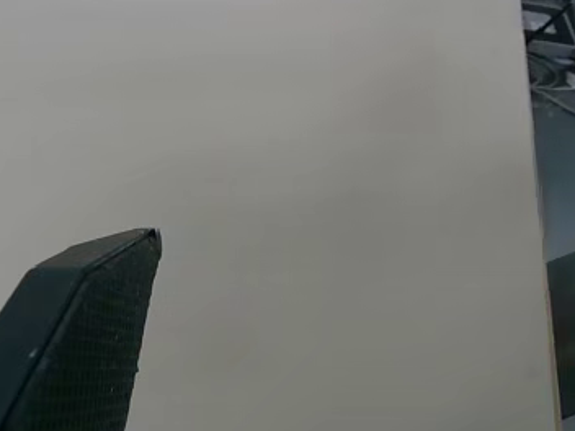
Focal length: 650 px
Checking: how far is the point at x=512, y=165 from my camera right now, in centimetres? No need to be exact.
~22 centimetres
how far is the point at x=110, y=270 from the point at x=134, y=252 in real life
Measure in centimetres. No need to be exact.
~1 centimetre
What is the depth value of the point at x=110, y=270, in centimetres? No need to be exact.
~8 centimetres
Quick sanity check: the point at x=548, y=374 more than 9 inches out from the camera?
No
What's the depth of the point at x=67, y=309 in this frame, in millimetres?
~71 millimetres
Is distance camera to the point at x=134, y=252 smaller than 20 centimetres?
Yes
